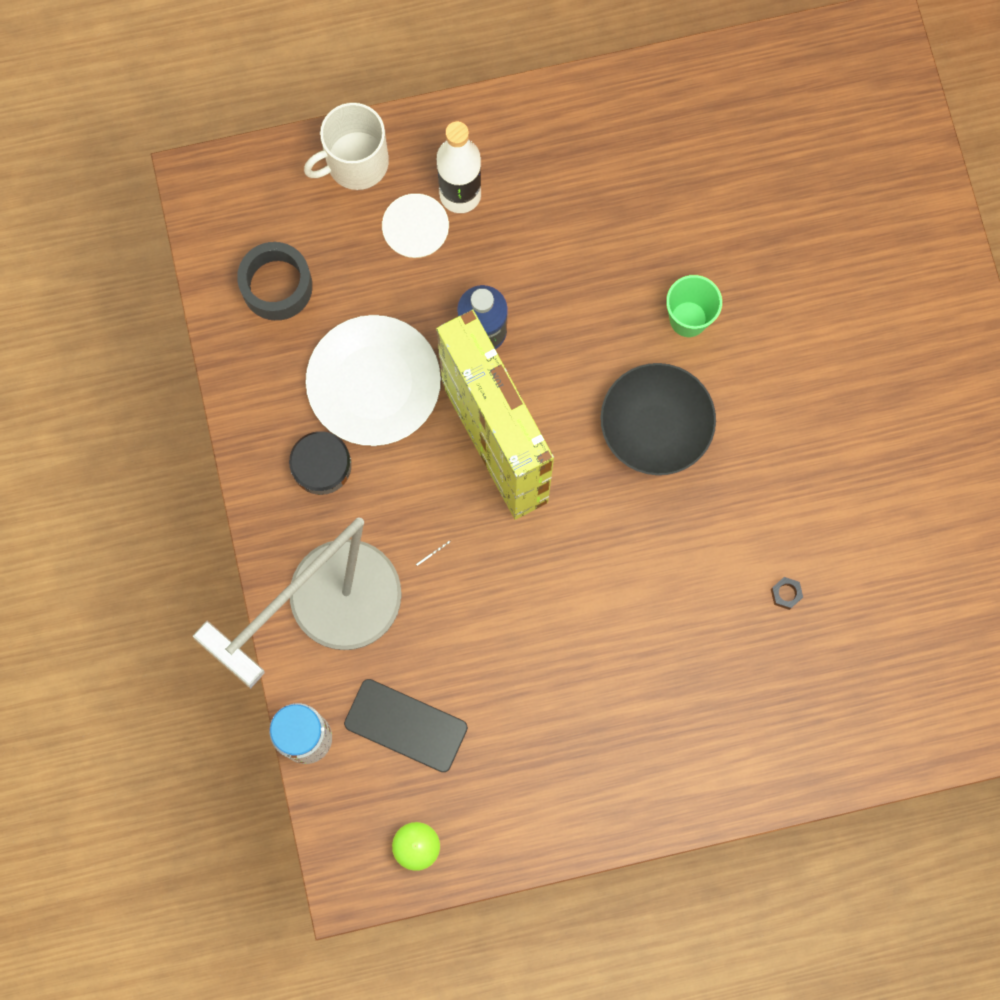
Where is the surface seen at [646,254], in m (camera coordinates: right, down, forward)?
(0.210, -0.353, 2.771)

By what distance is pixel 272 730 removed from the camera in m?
2.49

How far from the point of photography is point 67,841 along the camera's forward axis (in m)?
3.38

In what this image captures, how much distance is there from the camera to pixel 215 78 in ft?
11.99

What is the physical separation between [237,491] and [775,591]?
761mm

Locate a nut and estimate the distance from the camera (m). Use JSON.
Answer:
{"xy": [791, 584], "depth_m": 2.659}

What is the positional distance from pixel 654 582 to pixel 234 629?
1040mm

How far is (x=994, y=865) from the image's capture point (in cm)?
336.8

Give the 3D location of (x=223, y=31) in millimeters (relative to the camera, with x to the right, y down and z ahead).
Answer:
(-526, -892, 3673)

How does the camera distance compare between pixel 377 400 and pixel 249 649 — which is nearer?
pixel 377 400

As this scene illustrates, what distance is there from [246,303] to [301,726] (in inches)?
24.96

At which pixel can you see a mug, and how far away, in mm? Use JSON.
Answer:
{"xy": [352, 147], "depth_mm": 2798}

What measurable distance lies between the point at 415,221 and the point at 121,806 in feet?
4.08

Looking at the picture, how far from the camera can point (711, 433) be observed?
105.00 inches

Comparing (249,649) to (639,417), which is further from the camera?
(249,649)

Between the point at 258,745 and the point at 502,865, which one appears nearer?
the point at 502,865

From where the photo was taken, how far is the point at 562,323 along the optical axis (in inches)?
108.30

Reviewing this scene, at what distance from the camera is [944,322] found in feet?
9.03

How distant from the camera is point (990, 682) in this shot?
8.698ft
